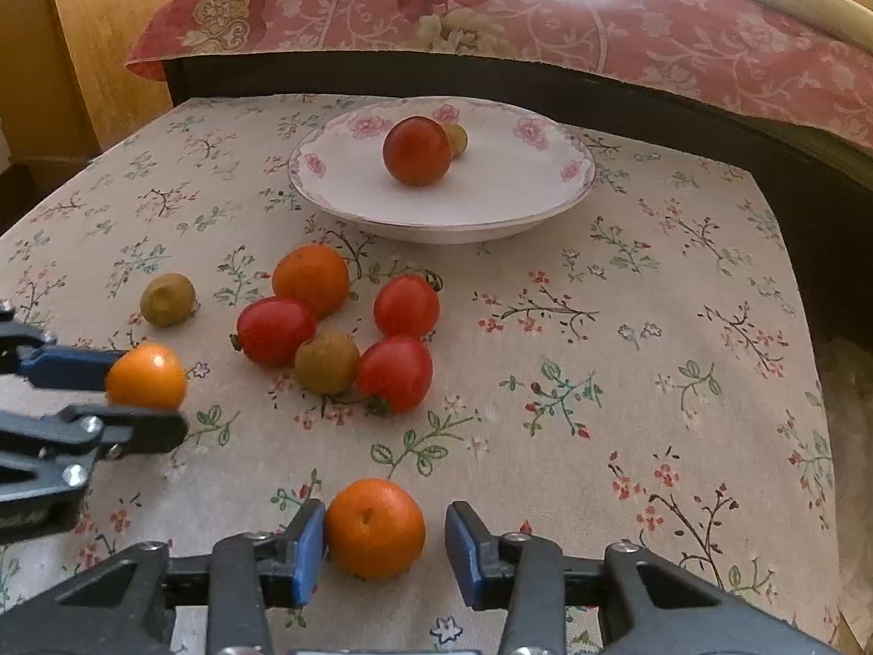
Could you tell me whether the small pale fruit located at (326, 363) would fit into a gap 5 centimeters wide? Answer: yes
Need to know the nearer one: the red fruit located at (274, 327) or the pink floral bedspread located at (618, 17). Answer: the red fruit
